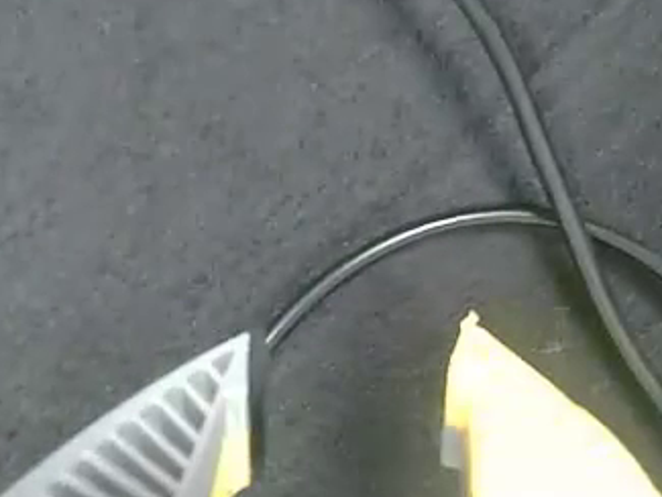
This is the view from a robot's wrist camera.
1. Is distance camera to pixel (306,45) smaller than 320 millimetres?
Yes.
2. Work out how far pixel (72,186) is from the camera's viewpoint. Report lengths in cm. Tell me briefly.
Pixel (72,186) sits 14.4 centimetres from the camera.
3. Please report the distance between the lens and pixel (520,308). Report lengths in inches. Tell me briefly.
From the viewpoint of this photo, pixel (520,308) is 6.4 inches away.
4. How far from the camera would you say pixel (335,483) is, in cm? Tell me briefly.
The distance between the lens and pixel (335,483) is 16.5 centimetres.
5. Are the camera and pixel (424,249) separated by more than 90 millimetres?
Yes.
